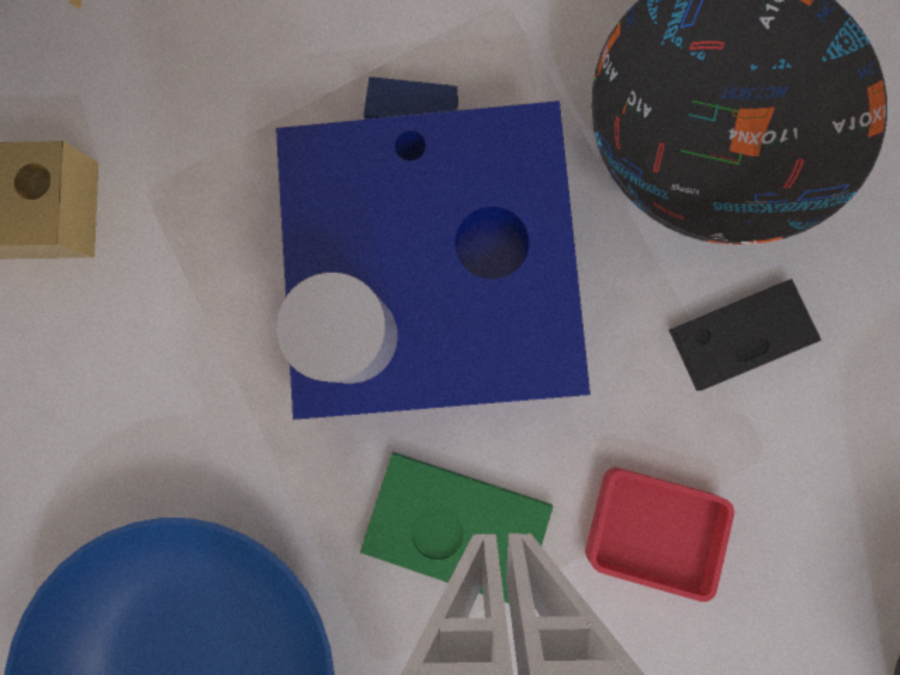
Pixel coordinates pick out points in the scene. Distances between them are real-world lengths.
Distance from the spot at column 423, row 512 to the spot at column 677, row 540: 0.14 m
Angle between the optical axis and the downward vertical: 6 deg
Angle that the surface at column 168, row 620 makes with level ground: 0 deg
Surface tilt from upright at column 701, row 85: 49 deg
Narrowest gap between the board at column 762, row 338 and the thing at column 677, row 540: 0.05 m
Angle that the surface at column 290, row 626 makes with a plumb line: 58 deg
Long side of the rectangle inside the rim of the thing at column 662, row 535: 0.06 m
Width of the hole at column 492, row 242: 0.04 m
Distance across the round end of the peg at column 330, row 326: 0.05 m
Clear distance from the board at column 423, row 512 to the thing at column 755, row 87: 0.16 m
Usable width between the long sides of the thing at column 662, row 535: 0.05 m
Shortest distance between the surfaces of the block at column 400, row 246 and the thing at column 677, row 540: 0.05 m
